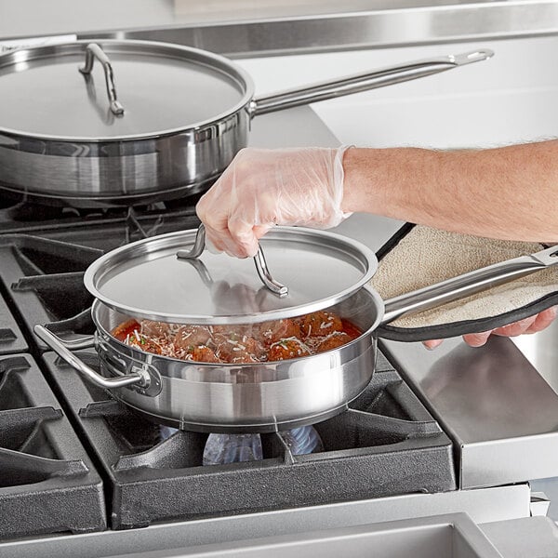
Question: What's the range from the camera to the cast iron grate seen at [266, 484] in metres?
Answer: 1.39

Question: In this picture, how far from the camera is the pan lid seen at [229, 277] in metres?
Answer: 1.49

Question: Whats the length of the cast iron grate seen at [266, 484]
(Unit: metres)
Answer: 0.29

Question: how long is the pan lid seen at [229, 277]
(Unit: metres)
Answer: 0.25

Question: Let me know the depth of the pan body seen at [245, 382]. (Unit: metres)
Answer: 1.39

